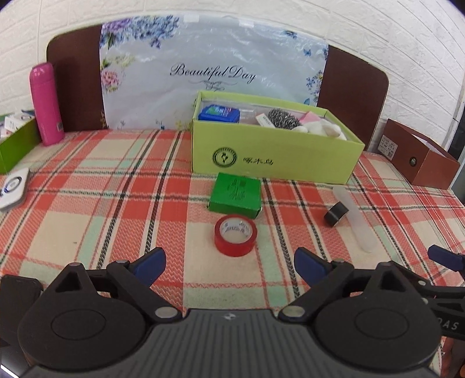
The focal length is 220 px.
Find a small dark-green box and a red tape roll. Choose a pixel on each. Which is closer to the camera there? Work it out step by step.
Small dark-green box: at (236, 194), depth ≈ 27.3 cm
Red tape roll: at (228, 244), depth ≈ 21.9 cm
Comparison: 21.9 < 27.3
Closer: red tape roll
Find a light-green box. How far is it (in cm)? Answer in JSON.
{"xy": [234, 149], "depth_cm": 30.1}
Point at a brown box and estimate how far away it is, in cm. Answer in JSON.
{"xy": [398, 141], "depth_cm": 44.6}
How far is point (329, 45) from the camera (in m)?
0.352
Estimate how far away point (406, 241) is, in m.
0.272
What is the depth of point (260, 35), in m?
0.339
